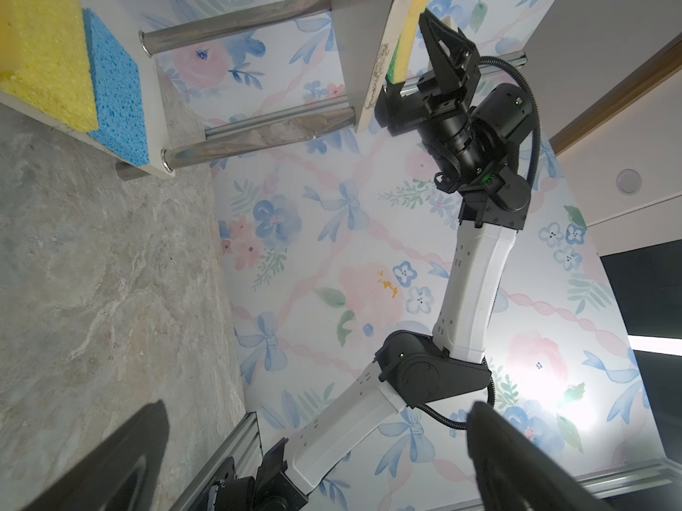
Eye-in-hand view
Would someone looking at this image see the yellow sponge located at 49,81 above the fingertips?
yes
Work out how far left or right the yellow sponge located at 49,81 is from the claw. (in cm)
left 19.2 cm
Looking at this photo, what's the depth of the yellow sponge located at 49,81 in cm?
approximately 22.9 cm
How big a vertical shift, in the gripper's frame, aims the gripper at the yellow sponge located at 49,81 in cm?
up 8.3 cm
